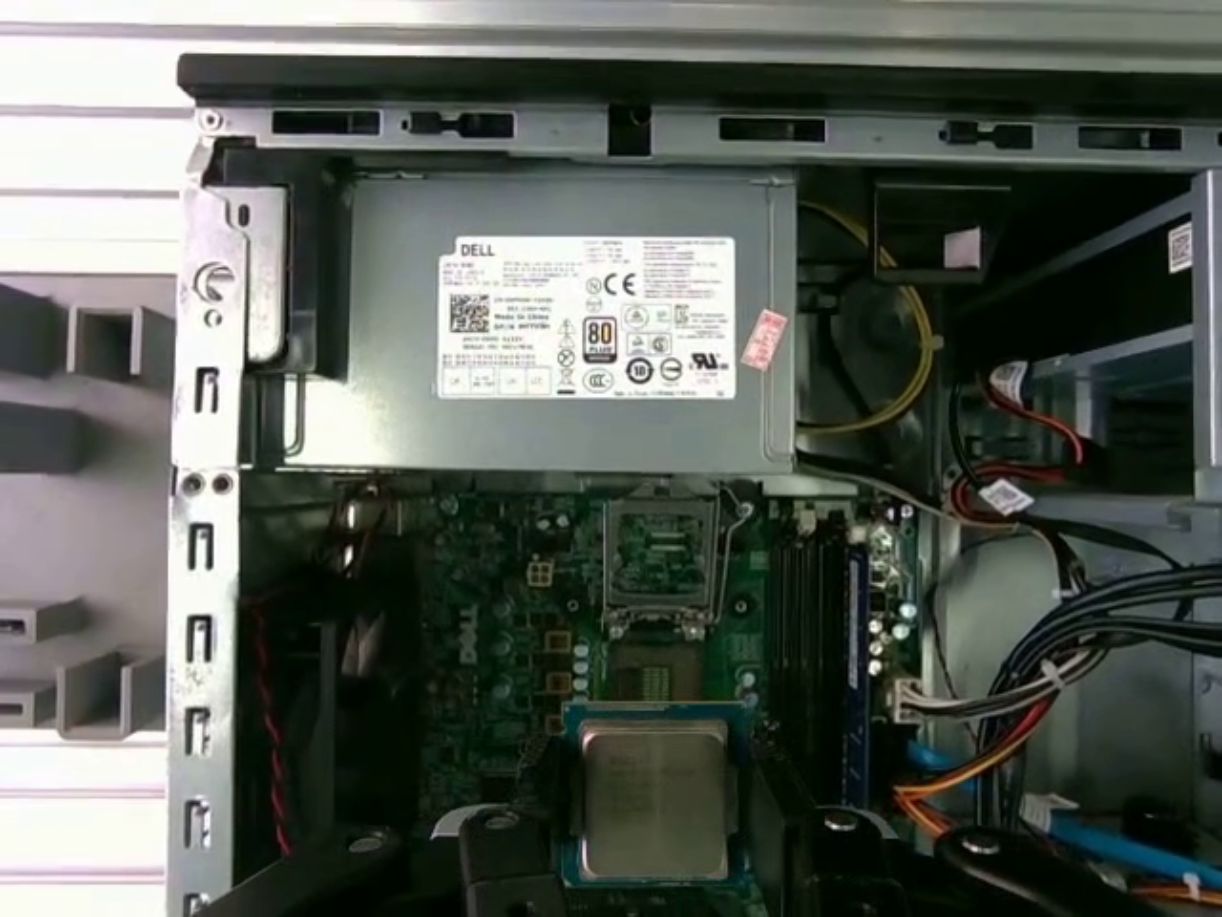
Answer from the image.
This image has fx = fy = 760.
Prompt: Teleop here, how wide is the grey power supply so I can set the jaws?
Response: Best guess: 7.9 cm.

Prompt: Find the real distance, not the image one, between the grey power supply at pixel x=566, y=316 and the bare motherboard socket at pixel x=648, y=675.
Response: My estimate is 19.2 cm.

Prompt: In the real world, how long is the grey power supply?
Response: Looks like 11.1 cm.

Prompt: Which one is closer up, the grey power supply or the cpu?
Response: It looks like the cpu is nearer.

Prompt: How far back from the lens is the bare motherboard socket?
Response: I'd estimate 33.5 cm.

